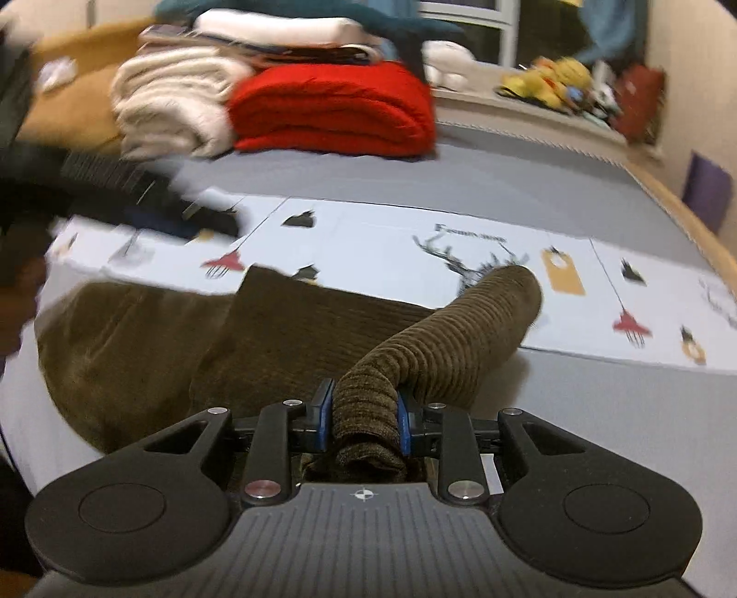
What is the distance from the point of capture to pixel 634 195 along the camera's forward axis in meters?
0.812

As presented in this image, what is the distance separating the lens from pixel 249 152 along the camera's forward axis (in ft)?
3.018

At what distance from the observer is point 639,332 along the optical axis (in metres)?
0.383

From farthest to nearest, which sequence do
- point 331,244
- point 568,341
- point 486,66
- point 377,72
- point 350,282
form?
point 486,66 > point 377,72 > point 331,244 > point 350,282 > point 568,341

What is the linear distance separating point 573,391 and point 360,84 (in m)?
0.784

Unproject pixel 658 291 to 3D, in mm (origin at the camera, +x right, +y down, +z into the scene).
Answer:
(525, -32, 452)

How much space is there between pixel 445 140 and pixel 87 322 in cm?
107.3

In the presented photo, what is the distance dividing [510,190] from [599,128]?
81.8cm

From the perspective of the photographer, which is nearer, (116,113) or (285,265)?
(285,265)

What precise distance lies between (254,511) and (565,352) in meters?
0.408

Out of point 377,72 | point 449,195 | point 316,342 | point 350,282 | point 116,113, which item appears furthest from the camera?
point 116,113

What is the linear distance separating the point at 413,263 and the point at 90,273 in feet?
1.861

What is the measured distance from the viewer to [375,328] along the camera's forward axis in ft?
0.972

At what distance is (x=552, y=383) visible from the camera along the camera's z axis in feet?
1.087

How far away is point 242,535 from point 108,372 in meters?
0.366

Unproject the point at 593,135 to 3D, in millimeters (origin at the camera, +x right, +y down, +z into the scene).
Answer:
(923, -704, 1035)

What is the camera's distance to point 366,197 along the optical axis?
26.12 inches

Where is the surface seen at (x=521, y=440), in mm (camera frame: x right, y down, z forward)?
(38, 32, 74)

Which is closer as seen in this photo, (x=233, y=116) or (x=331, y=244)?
(x=331, y=244)

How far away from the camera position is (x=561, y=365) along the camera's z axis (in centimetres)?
34.9

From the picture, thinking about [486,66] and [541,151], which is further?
[486,66]

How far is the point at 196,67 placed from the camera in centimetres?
78.5

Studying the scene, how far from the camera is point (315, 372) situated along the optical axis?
27.2cm
